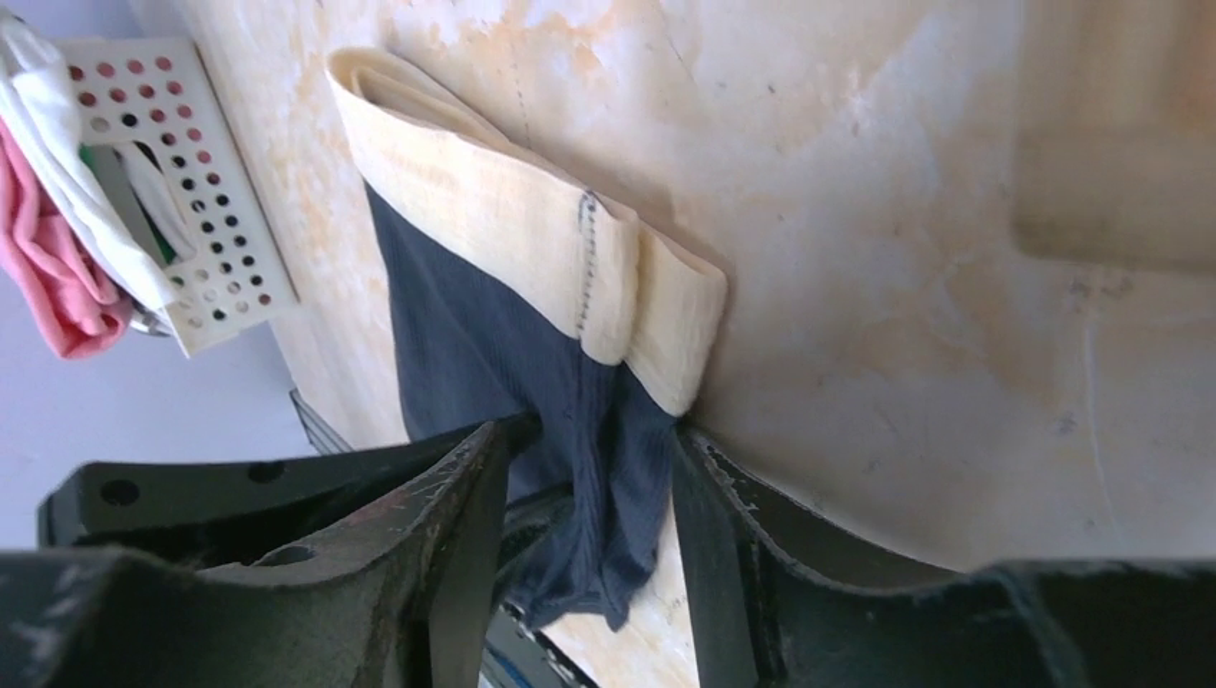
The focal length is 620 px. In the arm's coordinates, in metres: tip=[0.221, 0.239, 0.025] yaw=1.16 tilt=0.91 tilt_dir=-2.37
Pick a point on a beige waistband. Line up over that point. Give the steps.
Beige waistband: pixel (623, 290)
Spot straight below the gripper: (618, 419)
Offset right in the image ≈ 0.005 m
Offset up in the image ≈ 0.039 m
Image right, in the arm's axes = (cos(yaw), sin(yaw)) = (cos(1.16), sin(1.16)) = (0.399, 0.917)
Image up, in the arm's axes = (-sin(yaw), cos(yaw)) = (-0.917, 0.399)
Move = offset right · image right + offset up · image up = 0.005 · (0.399, 0.917) + 0.039 · (-0.917, 0.399) = (-0.034, 0.020) m
Goal = tip + move = (0.221, 0.239) + (-0.034, 0.020) = (0.187, 0.259) m
Distance to move = √((-0.034)² + 0.020²) = 0.039 m
Lined up before moving (within 0.02 m)? 0.039 ≥ 0.02, so no
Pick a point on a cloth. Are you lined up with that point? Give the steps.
Cloth: pixel (78, 301)
Spot straight below the gripper: (618, 419)
Offset right in the image ≈ -0.390 m
Offset up in the image ≈ -0.090 m (as if seen from straight overhead; perspective puts the point's pixel above the landing spot)
Image right, in the arm's axes = (cos(yaw), sin(yaw)) = (cos(1.16), sin(1.16)) = (0.399, 0.917)
Image up, in the arm's axes = (-sin(yaw), cos(yaw)) = (-0.917, 0.399)
Move = offset right · image right + offset up · image up = -0.390 · (0.399, 0.917) + (-0.090) · (-0.917, 0.399) = (-0.073, -0.394) m
Goal = tip + move = (0.221, 0.239) + (-0.073, -0.394) = (0.148, -0.155) m
Distance to move = √((-0.073)² + (-0.394)²) = 0.401 m
Lined up (within 0.02 m)? 0.401 ≥ 0.02, so no
